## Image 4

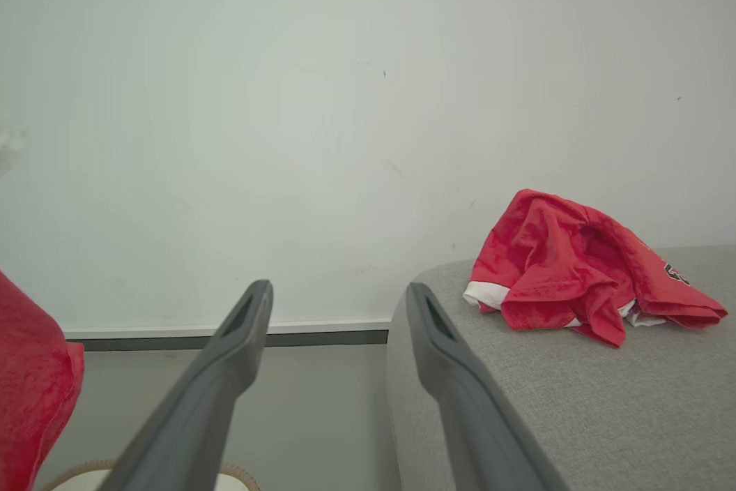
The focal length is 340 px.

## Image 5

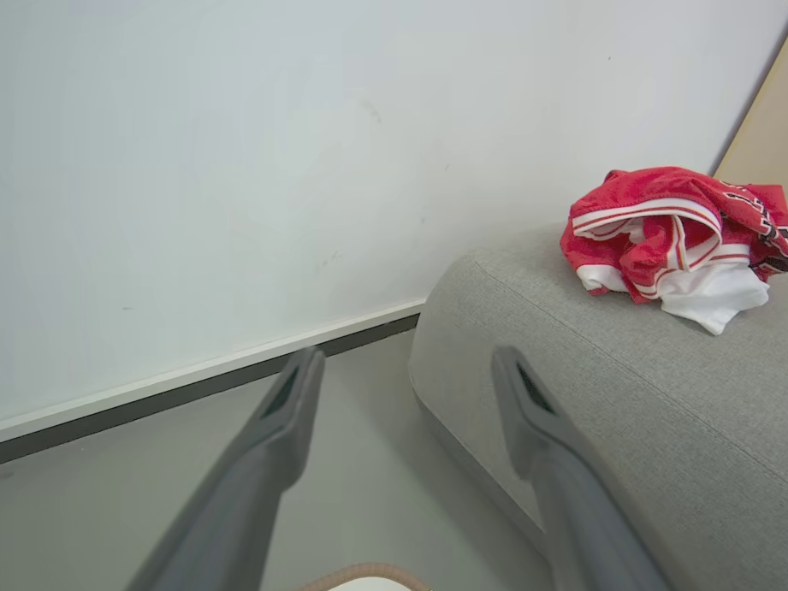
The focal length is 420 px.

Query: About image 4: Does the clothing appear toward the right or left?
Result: right
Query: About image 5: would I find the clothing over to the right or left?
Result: right
